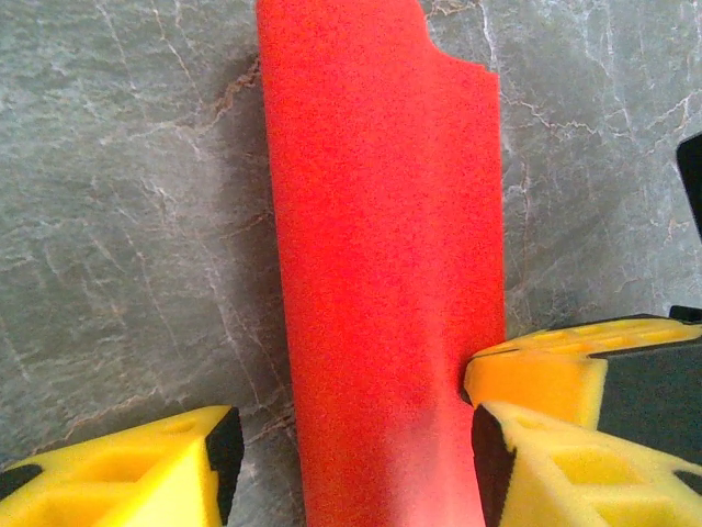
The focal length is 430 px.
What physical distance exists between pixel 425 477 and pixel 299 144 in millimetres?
88

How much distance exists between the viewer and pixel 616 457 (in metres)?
0.066

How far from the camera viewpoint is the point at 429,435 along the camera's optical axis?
11.2cm

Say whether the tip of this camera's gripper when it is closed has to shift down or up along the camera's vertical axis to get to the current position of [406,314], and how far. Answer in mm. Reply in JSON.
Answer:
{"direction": "up", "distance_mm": 23}

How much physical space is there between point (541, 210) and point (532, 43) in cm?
5.6

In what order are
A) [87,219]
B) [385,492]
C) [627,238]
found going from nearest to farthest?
[87,219] → [385,492] → [627,238]

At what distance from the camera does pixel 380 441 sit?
98mm

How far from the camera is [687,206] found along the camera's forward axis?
21.1 centimetres

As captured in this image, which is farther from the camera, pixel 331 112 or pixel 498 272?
pixel 498 272

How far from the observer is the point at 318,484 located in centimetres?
9.8

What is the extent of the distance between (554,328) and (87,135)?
151mm

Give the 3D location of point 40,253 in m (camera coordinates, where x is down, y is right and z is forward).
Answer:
(-0.002, -0.055, 0.078)

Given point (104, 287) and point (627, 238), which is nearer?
point (104, 287)

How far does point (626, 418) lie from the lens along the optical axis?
0.338 feet

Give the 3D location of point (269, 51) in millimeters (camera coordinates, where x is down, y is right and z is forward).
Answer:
(-40, -14, 81)

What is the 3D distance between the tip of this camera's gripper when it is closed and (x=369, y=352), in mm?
16

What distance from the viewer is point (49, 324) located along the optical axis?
79mm

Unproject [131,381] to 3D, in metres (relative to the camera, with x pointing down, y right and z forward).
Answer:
(0.024, -0.043, 0.087)

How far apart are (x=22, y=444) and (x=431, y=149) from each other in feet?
0.351

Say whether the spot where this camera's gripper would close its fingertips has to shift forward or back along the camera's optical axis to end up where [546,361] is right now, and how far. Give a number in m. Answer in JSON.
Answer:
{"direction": "forward", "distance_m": 0.018}

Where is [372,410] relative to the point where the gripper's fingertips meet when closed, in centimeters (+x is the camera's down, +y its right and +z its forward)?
(-0.2, 0.5, 0.3)

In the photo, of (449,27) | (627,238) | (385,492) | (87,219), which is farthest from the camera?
(627,238)

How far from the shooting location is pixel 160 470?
0.215 feet

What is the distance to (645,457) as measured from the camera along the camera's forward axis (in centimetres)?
6.5

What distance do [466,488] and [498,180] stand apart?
0.096 m

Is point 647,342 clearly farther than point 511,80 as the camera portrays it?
No
